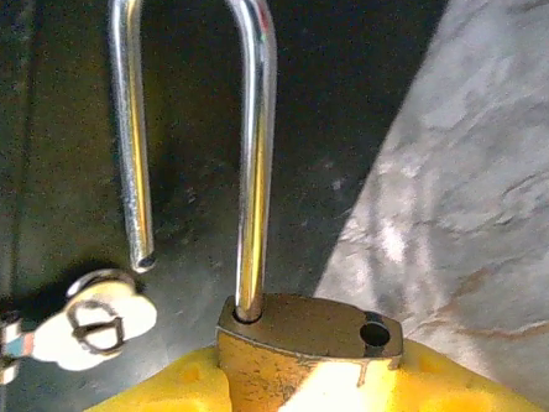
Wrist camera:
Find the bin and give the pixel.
Not visible
